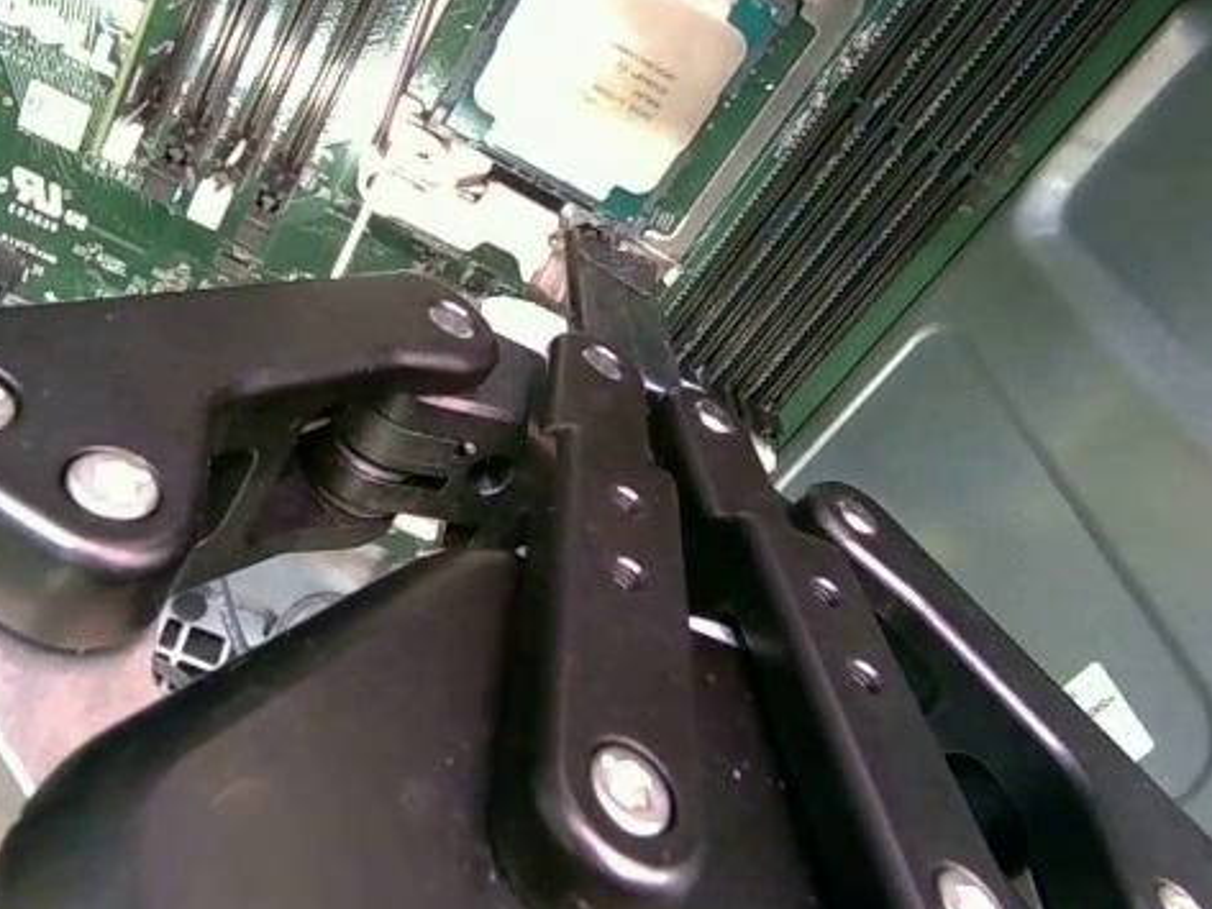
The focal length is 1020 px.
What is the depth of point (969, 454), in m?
0.198
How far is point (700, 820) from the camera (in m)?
0.065
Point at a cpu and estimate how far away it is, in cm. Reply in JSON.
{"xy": [623, 62], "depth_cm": 19.5}
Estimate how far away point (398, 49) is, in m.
0.202
